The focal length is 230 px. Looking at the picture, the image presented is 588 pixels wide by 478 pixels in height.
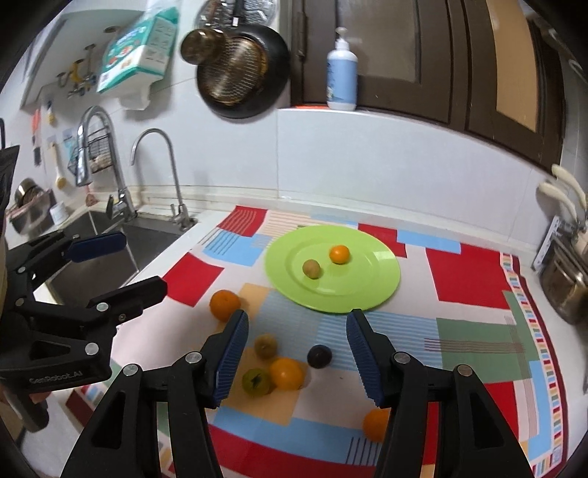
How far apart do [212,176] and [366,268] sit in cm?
42.7

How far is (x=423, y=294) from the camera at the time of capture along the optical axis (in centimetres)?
31.5

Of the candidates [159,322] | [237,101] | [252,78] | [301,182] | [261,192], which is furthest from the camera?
[261,192]

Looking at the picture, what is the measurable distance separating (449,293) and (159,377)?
397 mm

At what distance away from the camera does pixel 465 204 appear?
0.38 m

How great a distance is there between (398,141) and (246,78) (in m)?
0.31

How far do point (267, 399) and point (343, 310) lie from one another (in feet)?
0.47

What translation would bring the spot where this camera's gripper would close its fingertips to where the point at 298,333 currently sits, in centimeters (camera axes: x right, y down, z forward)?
(0.0, 6.2, 13.6)

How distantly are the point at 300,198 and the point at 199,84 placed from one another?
0.35m

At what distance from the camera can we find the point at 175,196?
576 mm

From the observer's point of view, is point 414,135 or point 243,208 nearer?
point 414,135

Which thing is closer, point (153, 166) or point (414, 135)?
point (414, 135)

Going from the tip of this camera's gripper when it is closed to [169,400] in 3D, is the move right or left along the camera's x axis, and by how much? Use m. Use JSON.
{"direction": "left", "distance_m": 0.040}

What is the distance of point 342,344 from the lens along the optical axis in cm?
25.2

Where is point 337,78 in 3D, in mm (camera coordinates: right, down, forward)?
(76, -329, 329)

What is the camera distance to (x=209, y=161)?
501 millimetres

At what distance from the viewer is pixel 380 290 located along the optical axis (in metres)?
0.31

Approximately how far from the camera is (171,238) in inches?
18.96

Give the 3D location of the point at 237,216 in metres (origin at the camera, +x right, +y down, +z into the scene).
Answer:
(-0.135, -0.082, 0.495)

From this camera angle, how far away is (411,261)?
0.38 m

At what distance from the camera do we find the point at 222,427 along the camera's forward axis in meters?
0.16

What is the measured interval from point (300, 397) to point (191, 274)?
0.836 ft

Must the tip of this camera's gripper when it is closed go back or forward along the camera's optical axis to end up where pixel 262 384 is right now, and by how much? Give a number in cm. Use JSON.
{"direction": "forward", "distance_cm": 6.0}

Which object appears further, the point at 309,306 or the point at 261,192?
the point at 261,192

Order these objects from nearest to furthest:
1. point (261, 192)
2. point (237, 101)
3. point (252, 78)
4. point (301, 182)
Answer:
point (252, 78) → point (237, 101) → point (301, 182) → point (261, 192)

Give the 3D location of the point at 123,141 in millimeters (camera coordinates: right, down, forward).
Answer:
(-589, -377, 528)

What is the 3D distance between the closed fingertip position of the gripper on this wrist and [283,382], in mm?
112
